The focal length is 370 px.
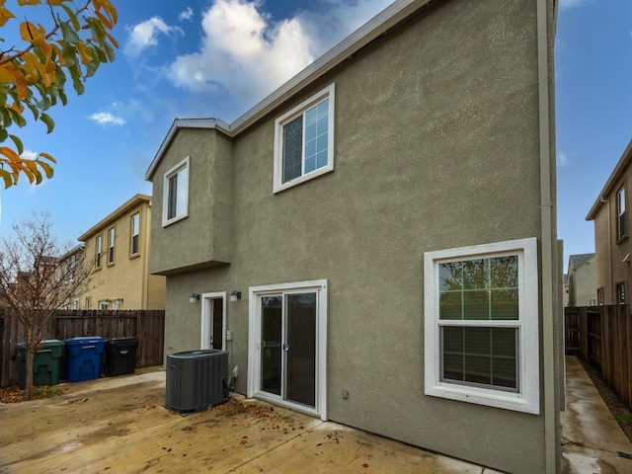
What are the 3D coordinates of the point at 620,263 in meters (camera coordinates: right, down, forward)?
(11.30, 0.97, 13.70)

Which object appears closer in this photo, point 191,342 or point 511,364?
point 511,364

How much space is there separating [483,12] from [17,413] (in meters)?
9.91

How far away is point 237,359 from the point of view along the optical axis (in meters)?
8.05

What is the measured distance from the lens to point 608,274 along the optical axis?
15.3 m

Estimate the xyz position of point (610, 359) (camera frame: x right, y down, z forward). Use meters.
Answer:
(6.18, 2.58, 7.74)

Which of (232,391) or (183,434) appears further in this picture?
(232,391)

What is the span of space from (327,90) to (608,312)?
745 cm

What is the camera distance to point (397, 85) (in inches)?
218

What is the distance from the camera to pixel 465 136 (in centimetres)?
476

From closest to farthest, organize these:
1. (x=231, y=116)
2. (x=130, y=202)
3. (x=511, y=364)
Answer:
(x=511, y=364) → (x=231, y=116) → (x=130, y=202)

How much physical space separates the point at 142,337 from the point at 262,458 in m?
8.72

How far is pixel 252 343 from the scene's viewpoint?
764 centimetres

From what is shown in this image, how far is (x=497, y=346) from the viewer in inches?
172

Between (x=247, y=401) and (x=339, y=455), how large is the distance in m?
3.11

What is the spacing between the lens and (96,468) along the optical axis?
4.44 metres

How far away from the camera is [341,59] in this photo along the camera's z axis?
6.27 m

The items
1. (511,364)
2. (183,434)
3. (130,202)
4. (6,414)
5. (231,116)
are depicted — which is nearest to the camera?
(511,364)

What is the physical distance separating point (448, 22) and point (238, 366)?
734cm

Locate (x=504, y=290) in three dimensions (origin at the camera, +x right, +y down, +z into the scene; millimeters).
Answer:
(2234, 639, 4387)

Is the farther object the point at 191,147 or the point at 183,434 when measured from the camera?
the point at 191,147

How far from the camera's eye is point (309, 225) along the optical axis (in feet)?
21.9

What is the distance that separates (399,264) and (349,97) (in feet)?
9.81
